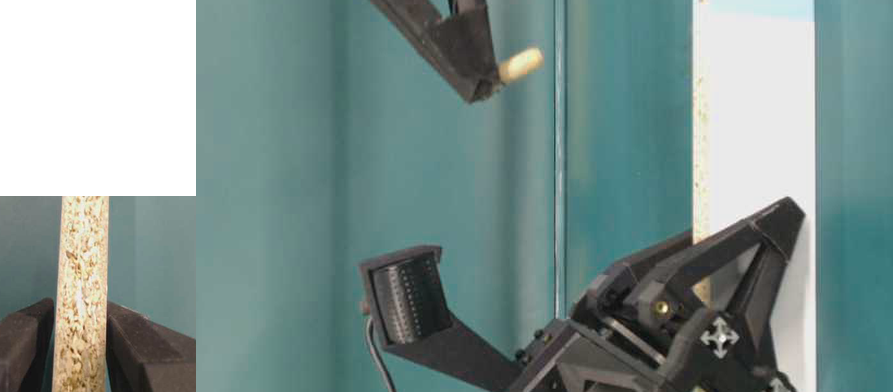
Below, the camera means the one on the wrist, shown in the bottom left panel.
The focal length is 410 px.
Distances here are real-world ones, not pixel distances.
Operator: What's the distance between the point at (x=153, y=251) and the point at (x=189, y=302)? Tell me briefly.
Robot: Estimated: 2.9 centimetres.
Operator: how about the point at (x=195, y=316), is it farther than 30 centimetres from the camera
Yes or no?
Robot: no
Operator: From where this photo was taken, how far away is the point at (x=2, y=255)? Tell me briefly.
Robot: That's 18.1 centimetres.
Operator: Let me know the depth of the point at (x=189, y=302). Tell me briefly.
Robot: Somewhere near 18.6 centimetres.
Operator: If I drew a straight line from the point at (x=195, y=316) to the point at (x=2, y=260), how long would it be? Tell me briefly.
Robot: Around 9.0 centimetres.
Operator: Tell me the distance from the viewpoint to the point at (x=2, y=260). Tell me briefly.
Robot: It's 18.0 centimetres away.
Operator: Now find how far the point at (x=2, y=255) is from the point at (x=15, y=288). Tell me briefly.
Robot: That's roughly 1.7 centimetres.
Operator: Is the point at (x=72, y=361) nearer the camera than the point at (x=15, y=288) is? Yes or no?
Robot: yes
